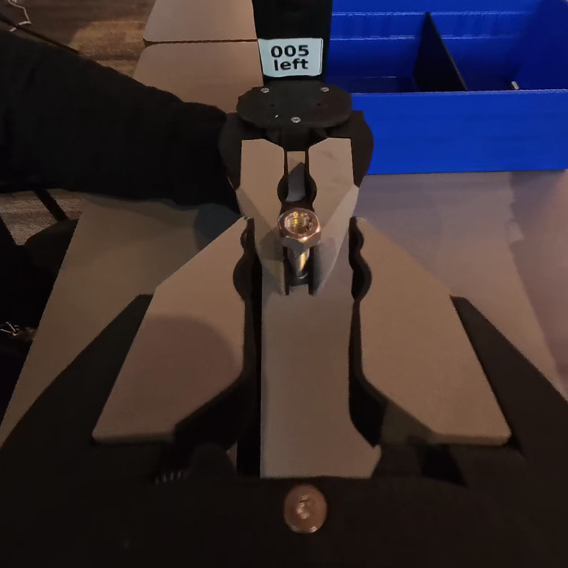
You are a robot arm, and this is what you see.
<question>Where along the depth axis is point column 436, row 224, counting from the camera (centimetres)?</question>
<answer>approximately 35 cm</answer>
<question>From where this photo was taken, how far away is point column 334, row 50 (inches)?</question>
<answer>approximately 17 in</answer>
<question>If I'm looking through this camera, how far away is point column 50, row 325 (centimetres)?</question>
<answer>approximately 31 cm</answer>
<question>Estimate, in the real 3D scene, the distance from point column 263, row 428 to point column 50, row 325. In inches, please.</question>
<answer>approximately 8 in</answer>
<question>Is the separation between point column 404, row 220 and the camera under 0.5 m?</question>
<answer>yes</answer>
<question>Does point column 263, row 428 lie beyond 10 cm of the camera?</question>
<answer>yes</answer>
